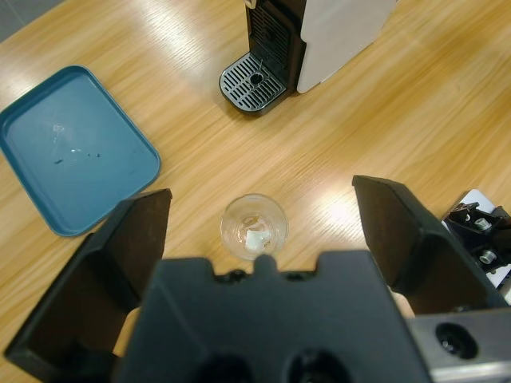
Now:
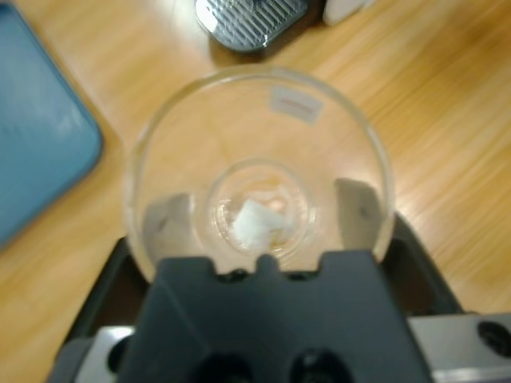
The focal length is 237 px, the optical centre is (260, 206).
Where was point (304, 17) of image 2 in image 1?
[285, 92]
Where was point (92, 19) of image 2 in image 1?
[148, 84]
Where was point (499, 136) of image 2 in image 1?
[405, 159]
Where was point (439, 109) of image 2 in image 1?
[367, 144]
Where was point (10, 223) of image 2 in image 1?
[96, 216]
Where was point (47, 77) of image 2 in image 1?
[119, 121]
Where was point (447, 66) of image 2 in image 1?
[373, 117]
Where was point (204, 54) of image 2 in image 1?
[224, 110]
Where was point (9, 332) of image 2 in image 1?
hidden
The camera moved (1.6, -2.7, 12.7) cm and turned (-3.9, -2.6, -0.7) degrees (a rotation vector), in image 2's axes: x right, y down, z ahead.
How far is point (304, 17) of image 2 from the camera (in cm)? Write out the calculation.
Same point in image 1: (285, 92)
Lens distortion: small
Corrected for the turn = (285, 92) rotated by (3.9, 2.6, 0.7) degrees = (299, 71)
Shift in y = 71 - 17 = 54 px
Pixels from centre = 71 - 206 = -135 px
Depth = (focal length * move down - pixels from centre * move ahead) / shift = (237 * (-2.7) - (-135) * 12.7) / 54 = (-639.9 - (-1714.5)) / 54 = 1074.6 / 54 = 19.9 cm
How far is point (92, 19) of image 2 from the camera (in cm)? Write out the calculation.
Same point in image 1: (148, 84)
Lens distortion: too large to triangulate
Depth ~ 23.4 cm
